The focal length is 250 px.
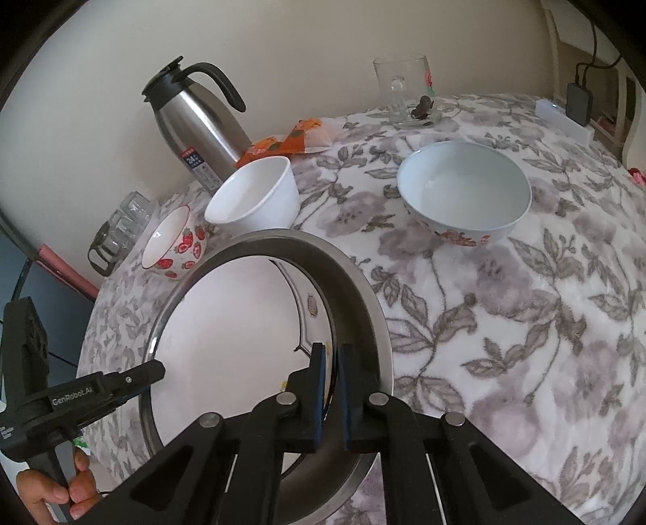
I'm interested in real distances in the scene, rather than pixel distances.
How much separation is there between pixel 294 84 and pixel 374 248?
1.339 ft

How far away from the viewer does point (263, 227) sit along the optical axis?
252mm

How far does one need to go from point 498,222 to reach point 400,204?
0.342 ft

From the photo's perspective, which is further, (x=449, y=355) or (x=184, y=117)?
(x=184, y=117)

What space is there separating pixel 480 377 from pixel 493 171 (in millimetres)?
176

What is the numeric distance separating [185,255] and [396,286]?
0.897 ft

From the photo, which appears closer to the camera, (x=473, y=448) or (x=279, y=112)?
(x=473, y=448)

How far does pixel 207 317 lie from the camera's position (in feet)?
0.675

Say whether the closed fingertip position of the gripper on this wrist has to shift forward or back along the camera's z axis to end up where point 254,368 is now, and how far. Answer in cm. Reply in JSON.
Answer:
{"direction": "forward", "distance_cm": 4.0}

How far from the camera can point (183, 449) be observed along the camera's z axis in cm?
5.2

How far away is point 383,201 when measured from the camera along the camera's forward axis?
0.825 feet

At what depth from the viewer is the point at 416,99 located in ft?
0.866

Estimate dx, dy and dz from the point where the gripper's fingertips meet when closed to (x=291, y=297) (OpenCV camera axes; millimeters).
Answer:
(-26, -28, 44)

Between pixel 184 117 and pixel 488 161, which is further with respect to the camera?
pixel 184 117

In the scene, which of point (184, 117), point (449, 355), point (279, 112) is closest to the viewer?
point (449, 355)

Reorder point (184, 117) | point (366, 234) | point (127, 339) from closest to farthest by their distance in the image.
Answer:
point (366, 234), point (184, 117), point (127, 339)

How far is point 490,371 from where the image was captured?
5.47 inches

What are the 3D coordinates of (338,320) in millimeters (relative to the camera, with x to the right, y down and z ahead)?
(6, 21, 142)

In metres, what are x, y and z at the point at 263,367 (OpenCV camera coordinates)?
(-0.045, 0.059, 0.166)

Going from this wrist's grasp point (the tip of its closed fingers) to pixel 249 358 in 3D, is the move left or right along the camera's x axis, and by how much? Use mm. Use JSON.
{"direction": "left", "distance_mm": 60}

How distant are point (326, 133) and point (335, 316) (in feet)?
1.024

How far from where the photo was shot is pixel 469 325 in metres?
0.161

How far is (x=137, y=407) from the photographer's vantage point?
0.809 feet

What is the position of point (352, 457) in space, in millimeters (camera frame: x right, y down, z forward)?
(12, 83, 97)

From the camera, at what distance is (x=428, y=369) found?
0.159 m

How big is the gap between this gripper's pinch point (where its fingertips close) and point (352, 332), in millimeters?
17

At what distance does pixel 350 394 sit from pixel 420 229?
17.9cm
